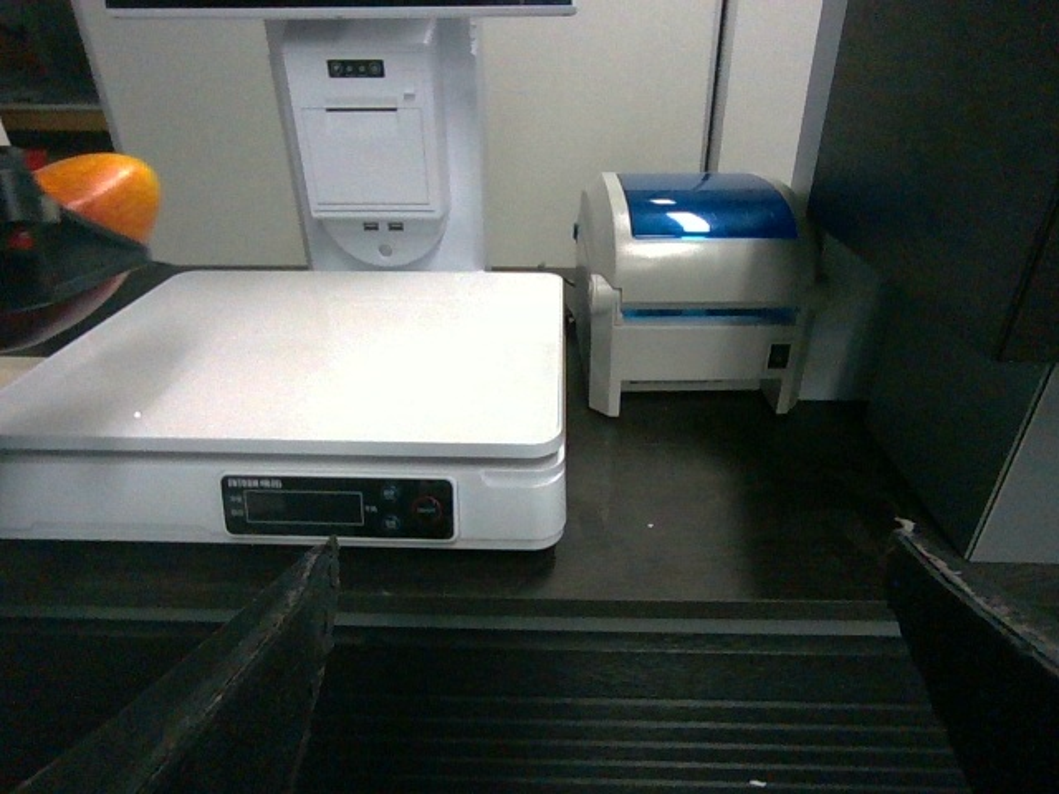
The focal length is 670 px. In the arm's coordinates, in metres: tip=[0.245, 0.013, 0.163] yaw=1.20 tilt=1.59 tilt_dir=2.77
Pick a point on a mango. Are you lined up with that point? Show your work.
Mango: pixel (100, 191)
Where the gripper would land if lowered straight down: below the picture
Error right in the picture ≈ -0.222 m
Error up in the picture ≈ 0.247 m
Picture right, in the arm's axes = (cos(yaw), sin(yaw)) = (cos(1.20), sin(1.20)) = (0.362, 0.932)
Picture up, in the arm's axes = (-sin(yaw), cos(yaw)) = (-0.932, 0.362)
Move = error right × picture right + error up × picture up = -0.222 × (0.362, 0.932) + 0.247 × (-0.932, 0.362) = (-0.311, -0.117) m
New position = tip + move = (0.245, 0.013) + (-0.311, -0.117) = (-0.066, -0.104) m
Distance to move = √((-0.311)² + (-0.117)²) = 0.332 m
Lined up (within 0.02 m)? 0.332 ≥ 0.02, so no
